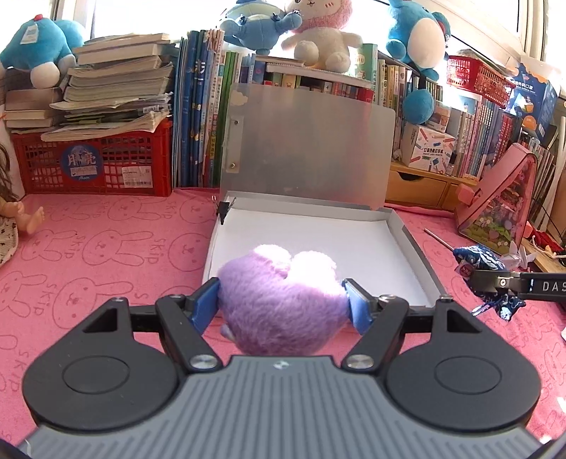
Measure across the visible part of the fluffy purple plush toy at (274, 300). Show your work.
Physical span ≈ 6.8 cm
Edges: (218, 300), (348, 300)
Span in pixels = 348 - 218 = 130 px
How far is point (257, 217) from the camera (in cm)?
42.6
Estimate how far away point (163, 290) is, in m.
0.275
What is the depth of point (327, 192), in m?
0.492
